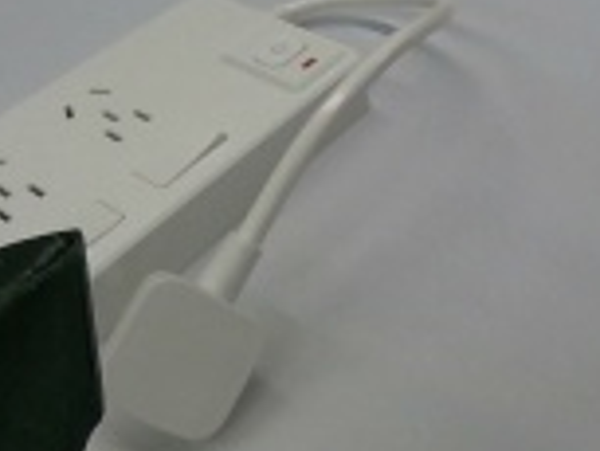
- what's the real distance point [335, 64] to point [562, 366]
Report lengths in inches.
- Approx. 5.3 in
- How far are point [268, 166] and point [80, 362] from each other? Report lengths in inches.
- Approx. 8.0 in
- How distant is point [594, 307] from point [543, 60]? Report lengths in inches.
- Approx. 4.9 in
